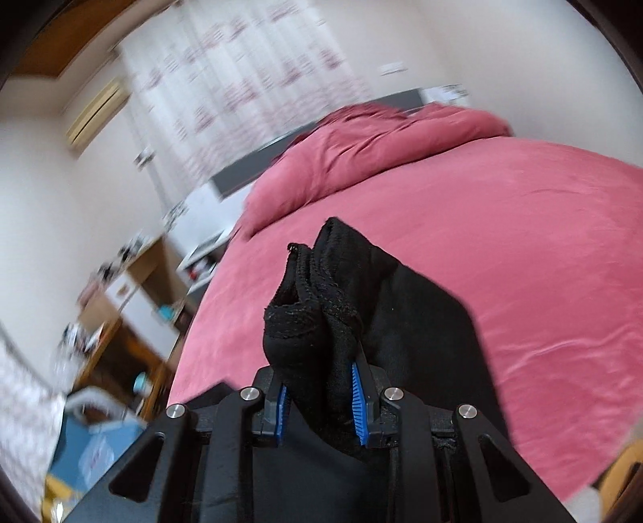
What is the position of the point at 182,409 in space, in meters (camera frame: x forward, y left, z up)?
(0.064, 0.046, -0.043)

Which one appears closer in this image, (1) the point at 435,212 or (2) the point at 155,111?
(1) the point at 435,212

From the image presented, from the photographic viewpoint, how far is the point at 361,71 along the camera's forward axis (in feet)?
4.652

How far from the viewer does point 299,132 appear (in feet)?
5.214

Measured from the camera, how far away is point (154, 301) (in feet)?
6.753

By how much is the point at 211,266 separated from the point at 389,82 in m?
2.121

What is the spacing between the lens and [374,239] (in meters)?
0.613

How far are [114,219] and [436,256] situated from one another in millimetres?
2548

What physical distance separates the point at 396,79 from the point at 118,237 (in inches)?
113.42

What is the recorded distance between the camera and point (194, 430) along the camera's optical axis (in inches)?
2.44

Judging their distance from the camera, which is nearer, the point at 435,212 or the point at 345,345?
the point at 345,345

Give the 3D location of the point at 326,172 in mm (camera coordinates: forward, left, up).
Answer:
(1087, -33, 507)

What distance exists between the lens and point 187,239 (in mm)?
1822

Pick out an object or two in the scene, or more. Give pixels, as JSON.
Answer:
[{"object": "air conditioner", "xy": [97, 117]}, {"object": "pale wall", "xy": [36, 200]}]

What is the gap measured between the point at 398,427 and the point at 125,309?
1.641 meters

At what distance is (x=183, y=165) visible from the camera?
1593mm

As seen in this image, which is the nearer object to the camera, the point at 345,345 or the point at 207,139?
the point at 345,345

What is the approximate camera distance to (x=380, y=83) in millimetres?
1496
